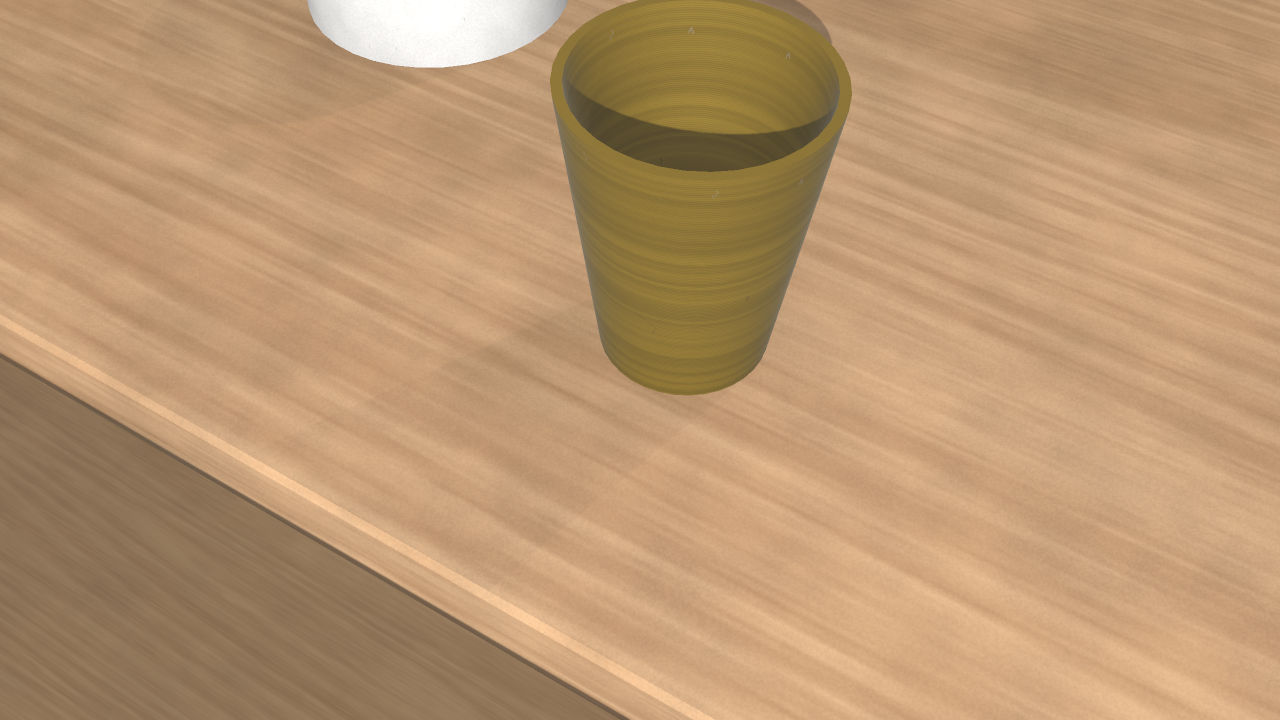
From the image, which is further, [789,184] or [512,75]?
[512,75]

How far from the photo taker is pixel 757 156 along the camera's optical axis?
0.340 m

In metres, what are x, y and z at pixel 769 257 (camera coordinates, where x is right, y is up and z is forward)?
(0.034, 0.027, 0.302)

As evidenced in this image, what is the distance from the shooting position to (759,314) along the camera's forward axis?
1.068 feet

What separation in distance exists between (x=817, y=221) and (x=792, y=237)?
9.8cm

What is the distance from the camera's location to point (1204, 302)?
0.377 meters

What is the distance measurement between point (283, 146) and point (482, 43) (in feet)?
0.281

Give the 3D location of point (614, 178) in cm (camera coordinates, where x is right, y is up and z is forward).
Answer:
(-0.6, 4.3, 27.9)

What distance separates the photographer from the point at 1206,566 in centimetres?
31.5

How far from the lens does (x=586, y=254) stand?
32.3cm

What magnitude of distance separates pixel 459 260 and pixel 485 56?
10.8 centimetres

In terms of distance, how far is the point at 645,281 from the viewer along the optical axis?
306 mm

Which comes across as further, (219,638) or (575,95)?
(219,638)

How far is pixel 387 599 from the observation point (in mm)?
973

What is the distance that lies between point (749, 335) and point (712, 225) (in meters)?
0.057

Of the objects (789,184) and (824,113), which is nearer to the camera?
(789,184)

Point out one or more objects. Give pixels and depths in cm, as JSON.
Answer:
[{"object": "cup", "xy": [694, 232], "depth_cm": 28.5}]

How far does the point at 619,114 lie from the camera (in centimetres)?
33.1
